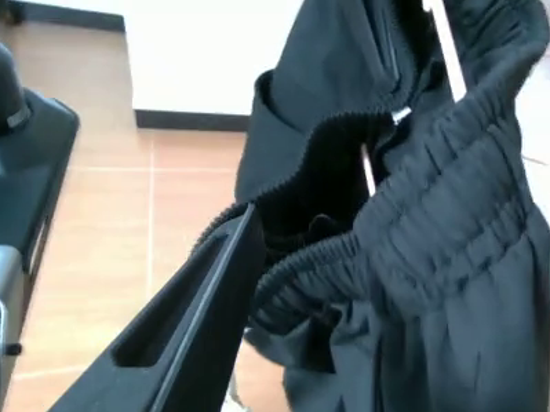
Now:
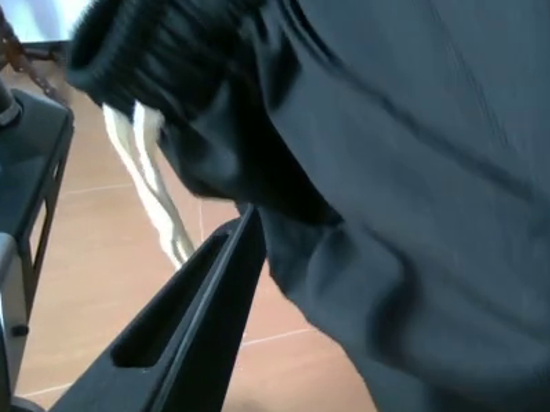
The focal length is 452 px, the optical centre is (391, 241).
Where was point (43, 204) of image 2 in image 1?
[44, 216]
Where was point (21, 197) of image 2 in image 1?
[26, 208]
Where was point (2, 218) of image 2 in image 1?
[5, 228]
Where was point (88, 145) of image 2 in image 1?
hidden
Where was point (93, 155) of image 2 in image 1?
hidden
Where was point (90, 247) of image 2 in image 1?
hidden
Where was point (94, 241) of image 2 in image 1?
hidden
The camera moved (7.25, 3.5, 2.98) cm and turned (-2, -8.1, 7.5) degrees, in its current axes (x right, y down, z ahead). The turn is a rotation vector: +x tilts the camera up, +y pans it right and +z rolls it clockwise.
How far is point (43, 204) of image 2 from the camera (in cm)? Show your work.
Same point in image 1: (44, 216)
Lens distortion: small
With the camera's turn undone = (44, 216) rotated by (2, 8.1, -7.5) degrees = (135, 241)
Shift in x = 135 - 43 = 92 px
Pixels from centre = 135 - 391 = -256 px
Depth = (focal length * move right - pixels from centre * move ahead) / shift = (452 * 7.25 - (-256) * 2.98) / 92 = (3277 - (-762.88)) / 92 = 4039.88 / 92 = 43.9 cm
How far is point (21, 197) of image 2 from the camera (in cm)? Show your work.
Same point in image 1: (26, 208)
Lens distortion: small
With the camera's turn undone = (26, 208) rotated by (2, 8.1, -7.5) degrees = (119, 236)
Shift in x = 119 - 21 = 98 px
Pixels from centre = 119 - 391 = -272 px
Depth = (focal length * move right - pixels from centre * move ahead) / shift = (452 * 7.25 - (-272) * 2.98) / 98 = (3277 - (-810.56)) / 98 = 4087.56 / 98 = 41.7 cm
